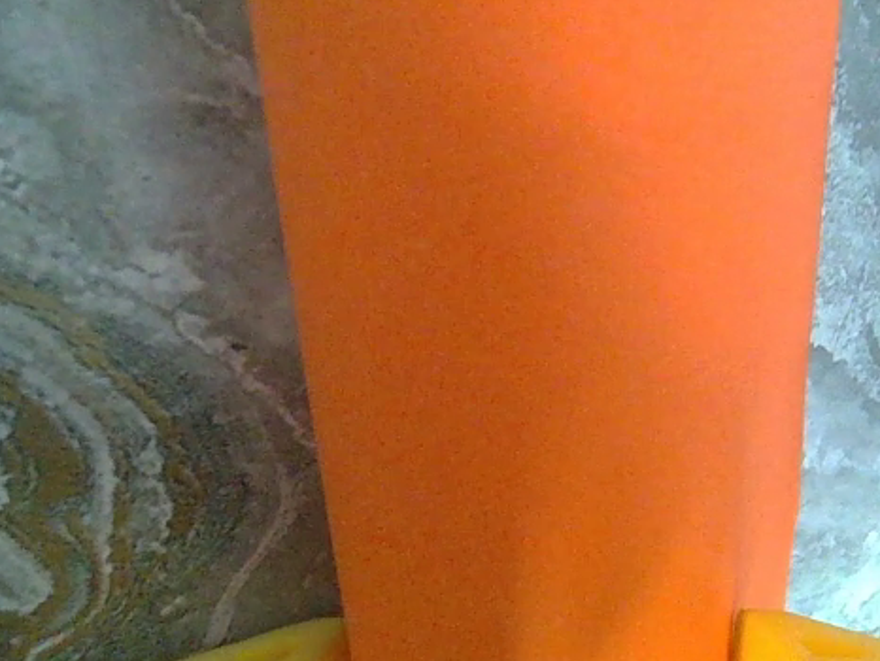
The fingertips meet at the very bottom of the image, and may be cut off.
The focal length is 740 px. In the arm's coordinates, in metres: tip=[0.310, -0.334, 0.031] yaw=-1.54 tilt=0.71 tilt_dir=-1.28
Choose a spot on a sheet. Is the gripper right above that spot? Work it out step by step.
Sheet: pixel (541, 299)
Where the gripper would land: (540, 653)
Offset right in the image ≈ -0.003 m
Offset up in the image ≈ 0.045 m
Image right, in the arm's axes = (cos(yaw), sin(yaw)) = (cos(-1.54), sin(-1.54)) = (0.031, -1.000)
Image up, in the arm's axes = (-sin(yaw), cos(yaw)) = (1.000, 0.031)
Move = offset right × image right + offset up × image up = -0.003 × (0.031, -1.000) + 0.045 × (1.000, 0.031) = (0.045, 0.004) m
Target = tip + move = (0.310, -0.334) + (0.045, 0.004) = (0.355, -0.330) m
Length of the move = √(0.045² + 0.004²) = 0.045 m
Lined up (within 0.02 m)? 0.045 ≥ 0.02, so no
